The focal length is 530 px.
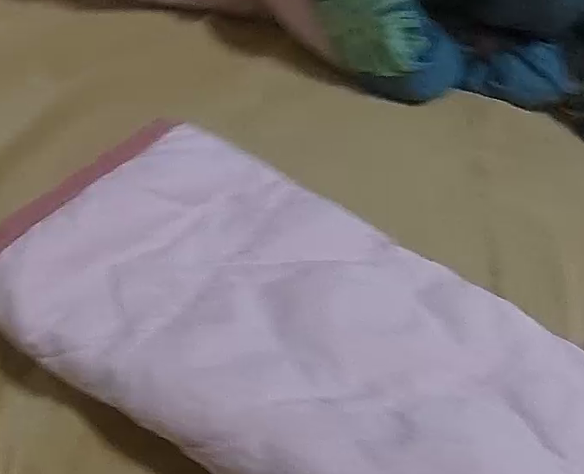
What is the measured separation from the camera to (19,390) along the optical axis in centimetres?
17.6

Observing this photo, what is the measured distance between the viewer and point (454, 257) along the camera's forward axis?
0.319 metres

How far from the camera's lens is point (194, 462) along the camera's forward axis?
176 millimetres

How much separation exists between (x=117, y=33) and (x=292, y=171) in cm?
19.5

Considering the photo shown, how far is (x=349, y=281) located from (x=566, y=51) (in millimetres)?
470

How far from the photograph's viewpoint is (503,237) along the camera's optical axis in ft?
1.156

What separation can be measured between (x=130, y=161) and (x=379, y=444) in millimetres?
172

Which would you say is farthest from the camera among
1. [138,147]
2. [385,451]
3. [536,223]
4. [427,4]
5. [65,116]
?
[427,4]

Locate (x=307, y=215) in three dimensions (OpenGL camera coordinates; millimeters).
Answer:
(8, 10, -254)

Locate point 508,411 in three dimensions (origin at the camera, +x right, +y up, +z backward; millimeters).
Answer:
(87, -66, -191)

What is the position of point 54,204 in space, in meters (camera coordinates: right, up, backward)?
(-0.105, 0.018, -0.222)

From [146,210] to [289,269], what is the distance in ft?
0.221

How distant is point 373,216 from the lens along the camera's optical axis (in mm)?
319

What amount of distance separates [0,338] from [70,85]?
19.5cm

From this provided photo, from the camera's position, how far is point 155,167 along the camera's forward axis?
0.813 feet

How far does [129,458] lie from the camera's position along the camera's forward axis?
17.0 cm

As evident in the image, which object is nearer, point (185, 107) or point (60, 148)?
point (60, 148)

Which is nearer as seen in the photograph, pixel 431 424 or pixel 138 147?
pixel 431 424

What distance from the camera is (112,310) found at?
18.5 cm

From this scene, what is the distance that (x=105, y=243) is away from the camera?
0.677ft

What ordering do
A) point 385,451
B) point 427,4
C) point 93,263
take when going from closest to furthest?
point 385,451 < point 93,263 < point 427,4

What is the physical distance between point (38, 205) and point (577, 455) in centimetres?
26.1

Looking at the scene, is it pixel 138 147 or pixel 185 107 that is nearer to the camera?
pixel 138 147
